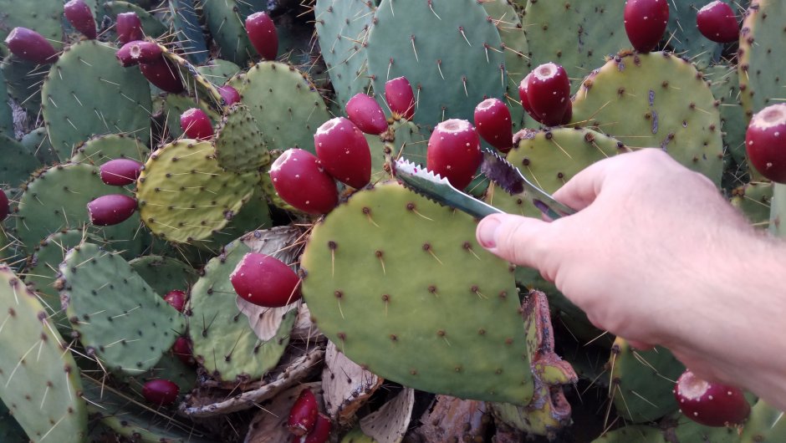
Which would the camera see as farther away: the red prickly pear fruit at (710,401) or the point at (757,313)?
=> The red prickly pear fruit at (710,401).
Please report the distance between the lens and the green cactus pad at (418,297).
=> Roughly 66.2 cm.
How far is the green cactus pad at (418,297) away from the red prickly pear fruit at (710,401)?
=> Roughly 23.4 cm.
